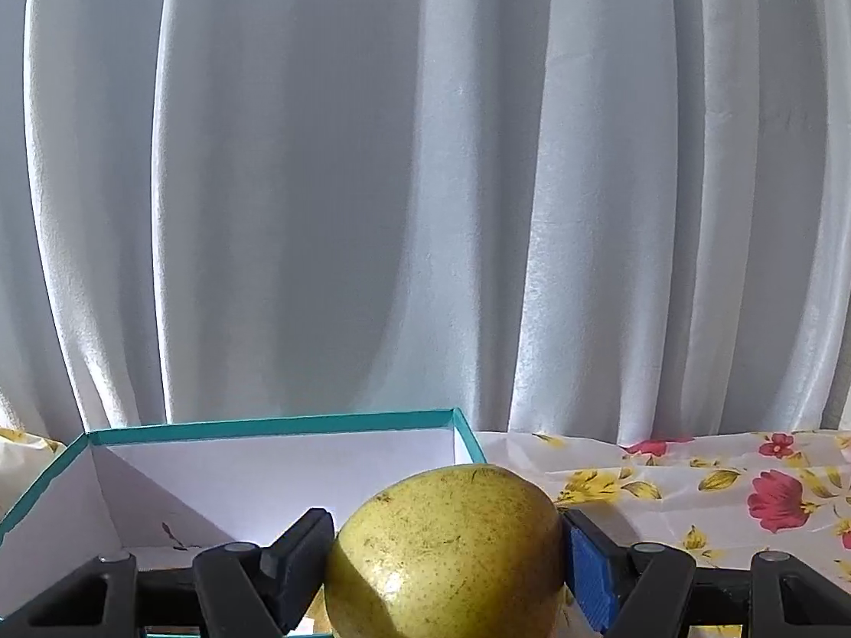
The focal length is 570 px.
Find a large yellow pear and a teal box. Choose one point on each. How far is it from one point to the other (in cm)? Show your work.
Large yellow pear: at (445, 571), depth: about 10.8 cm
Teal box: at (156, 492), depth: about 39.2 cm
Gap in the image plane: about 22.3 cm
Depth gap = 39.2 - 10.8 = 28.4 cm
Straight-line distance = sqrt(gap in the image plane^2 + depth gap^2) = sqrt(22.3^2 + 28.4^2) = 36.1 cm
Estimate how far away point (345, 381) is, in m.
0.54
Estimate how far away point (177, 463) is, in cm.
38.6
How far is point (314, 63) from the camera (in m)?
0.42
